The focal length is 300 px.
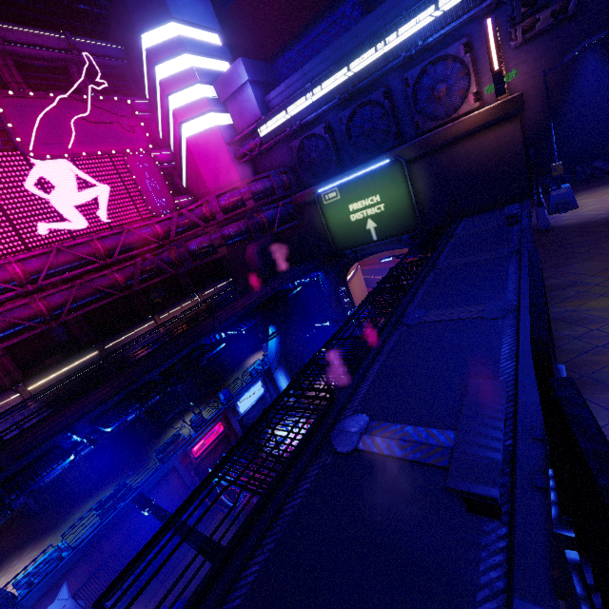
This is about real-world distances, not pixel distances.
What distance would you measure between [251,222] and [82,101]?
16.9 metres

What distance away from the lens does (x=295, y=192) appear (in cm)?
3075

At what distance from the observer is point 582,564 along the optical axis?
2314 mm

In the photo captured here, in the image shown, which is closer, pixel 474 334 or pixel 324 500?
pixel 324 500

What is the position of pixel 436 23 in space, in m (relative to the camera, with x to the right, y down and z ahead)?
(7.80, -16.64, 18.02)

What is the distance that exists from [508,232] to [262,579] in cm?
1598

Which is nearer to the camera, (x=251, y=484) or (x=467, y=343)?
(x=251, y=484)

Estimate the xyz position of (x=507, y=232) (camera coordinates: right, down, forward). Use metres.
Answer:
(9.55, -3.38, 14.32)

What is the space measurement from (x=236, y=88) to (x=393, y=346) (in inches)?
1157

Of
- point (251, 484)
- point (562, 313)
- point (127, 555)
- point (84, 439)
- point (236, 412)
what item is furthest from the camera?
point (236, 412)

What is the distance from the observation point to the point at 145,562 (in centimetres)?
1977

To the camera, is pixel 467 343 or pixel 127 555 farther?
pixel 127 555

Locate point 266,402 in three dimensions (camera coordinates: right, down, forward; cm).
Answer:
(-377, 979, 3058)

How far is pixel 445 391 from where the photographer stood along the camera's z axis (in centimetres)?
630

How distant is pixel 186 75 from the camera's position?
27.9m

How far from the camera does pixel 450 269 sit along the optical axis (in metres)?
12.6

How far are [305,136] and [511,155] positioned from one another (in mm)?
16079

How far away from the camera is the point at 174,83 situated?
91.6 ft

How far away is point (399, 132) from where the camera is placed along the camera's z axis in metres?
23.6

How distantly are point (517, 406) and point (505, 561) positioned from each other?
246 centimetres

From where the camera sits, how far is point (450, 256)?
14.2 metres

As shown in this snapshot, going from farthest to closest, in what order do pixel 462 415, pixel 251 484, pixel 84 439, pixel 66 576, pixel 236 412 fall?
pixel 236 412, pixel 66 576, pixel 84 439, pixel 251 484, pixel 462 415

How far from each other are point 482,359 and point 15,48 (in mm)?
35784
